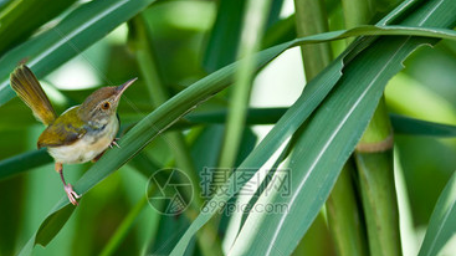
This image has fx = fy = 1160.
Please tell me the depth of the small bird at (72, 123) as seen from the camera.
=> Roughly 88.6 centimeters.
